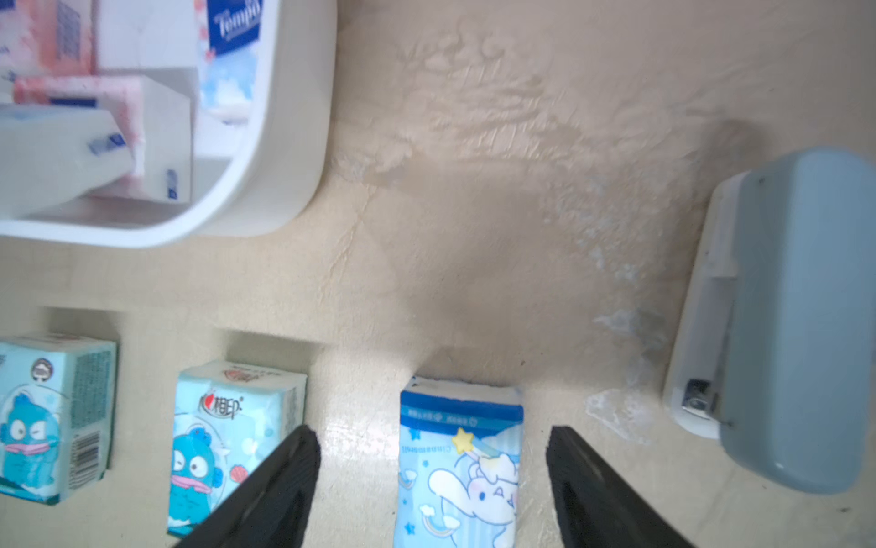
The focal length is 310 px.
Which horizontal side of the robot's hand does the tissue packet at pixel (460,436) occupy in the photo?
Right.
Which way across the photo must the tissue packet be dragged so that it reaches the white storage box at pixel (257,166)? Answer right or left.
Left.
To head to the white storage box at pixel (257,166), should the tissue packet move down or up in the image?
Up.
